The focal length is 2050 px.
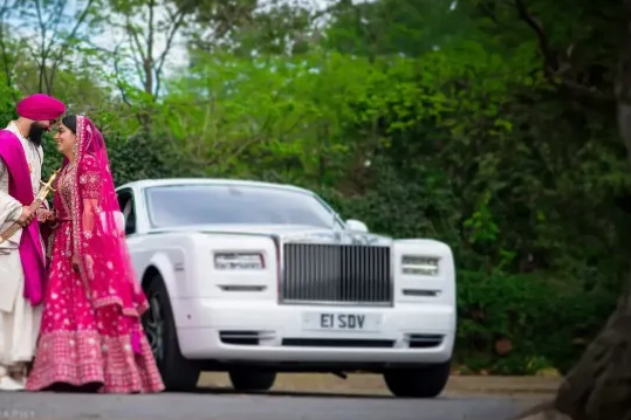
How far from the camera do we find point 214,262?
14.9m

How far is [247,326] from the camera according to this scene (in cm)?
1487

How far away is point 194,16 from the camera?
3413cm

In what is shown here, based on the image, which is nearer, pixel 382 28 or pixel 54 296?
pixel 54 296

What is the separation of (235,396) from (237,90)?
15.8 meters

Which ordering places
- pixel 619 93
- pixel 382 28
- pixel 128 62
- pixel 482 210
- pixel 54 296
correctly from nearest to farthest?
pixel 619 93, pixel 54 296, pixel 128 62, pixel 482 210, pixel 382 28

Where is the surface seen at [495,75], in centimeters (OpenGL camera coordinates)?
(240, 179, -2740)

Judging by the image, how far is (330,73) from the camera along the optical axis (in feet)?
95.4

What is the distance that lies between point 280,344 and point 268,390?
3.74 meters

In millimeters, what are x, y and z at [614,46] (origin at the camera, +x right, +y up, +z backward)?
(3351, 1840, -23151)

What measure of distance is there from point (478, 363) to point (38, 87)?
409 inches

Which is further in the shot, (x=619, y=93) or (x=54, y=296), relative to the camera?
(x=54, y=296)

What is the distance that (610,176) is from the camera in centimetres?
2532

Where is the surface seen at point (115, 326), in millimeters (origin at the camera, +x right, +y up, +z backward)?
(-1374, -804, -14071)

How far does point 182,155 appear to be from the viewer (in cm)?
2302

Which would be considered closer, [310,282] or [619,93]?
[619,93]

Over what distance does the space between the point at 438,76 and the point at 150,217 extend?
487 inches

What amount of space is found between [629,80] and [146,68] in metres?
15.0

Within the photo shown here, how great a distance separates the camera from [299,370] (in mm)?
15450

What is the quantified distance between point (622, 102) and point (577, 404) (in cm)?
147

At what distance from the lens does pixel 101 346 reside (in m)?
14.0

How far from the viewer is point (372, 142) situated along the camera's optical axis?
91.0ft

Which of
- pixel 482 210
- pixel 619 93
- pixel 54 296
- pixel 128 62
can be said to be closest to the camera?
pixel 619 93
